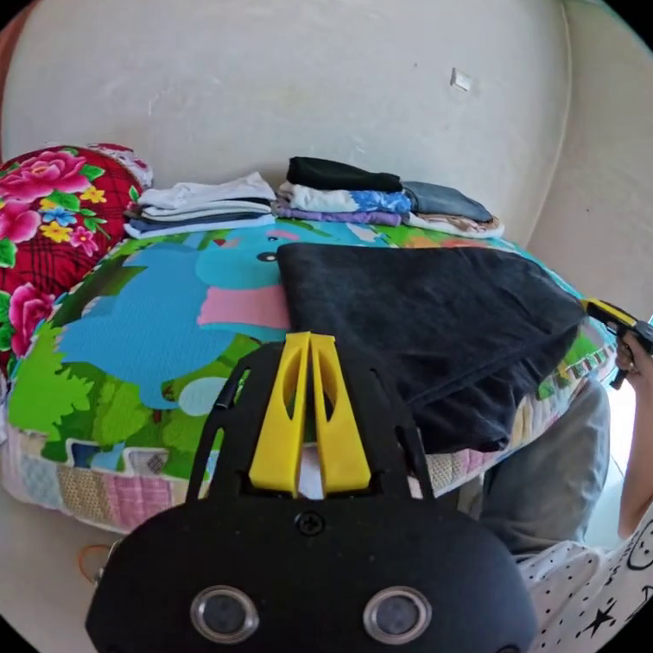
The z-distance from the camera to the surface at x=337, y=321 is 32.6 cm.
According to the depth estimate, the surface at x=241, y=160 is 91.5 cm from the camera.
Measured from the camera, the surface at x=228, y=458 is 6.2 cm away.
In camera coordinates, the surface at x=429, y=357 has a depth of 29.7 cm.
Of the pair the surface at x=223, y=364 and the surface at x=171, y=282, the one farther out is the surface at x=171, y=282.
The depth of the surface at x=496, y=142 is 103.9 cm.
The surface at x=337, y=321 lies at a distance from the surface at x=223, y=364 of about 16.2 cm.
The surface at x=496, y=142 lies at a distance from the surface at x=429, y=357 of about 169.0 cm.
